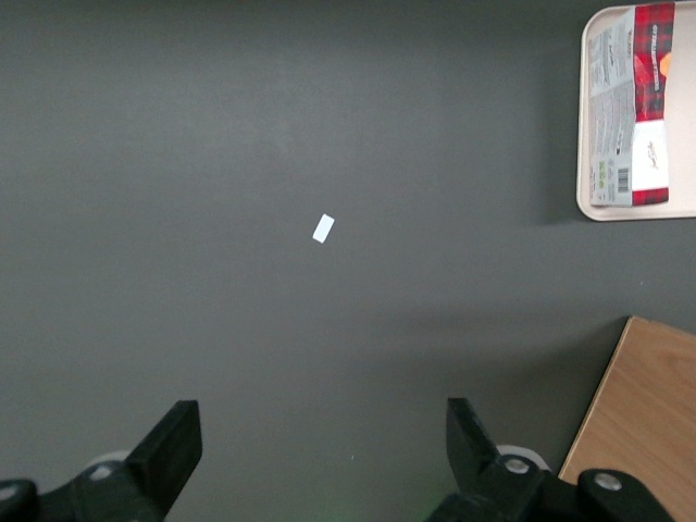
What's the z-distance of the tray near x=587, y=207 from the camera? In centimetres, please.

57.4 centimetres

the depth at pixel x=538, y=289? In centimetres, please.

59.5 centimetres

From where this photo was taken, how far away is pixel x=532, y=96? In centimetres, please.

55.4 centimetres

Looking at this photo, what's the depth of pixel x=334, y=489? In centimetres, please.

66.1 centimetres

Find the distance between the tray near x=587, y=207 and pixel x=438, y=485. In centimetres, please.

46.8 centimetres

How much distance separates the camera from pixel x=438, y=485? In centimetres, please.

65.2 centimetres

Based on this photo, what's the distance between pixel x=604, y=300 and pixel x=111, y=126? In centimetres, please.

73.3 centimetres

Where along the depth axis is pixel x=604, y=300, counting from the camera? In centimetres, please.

59.4 centimetres

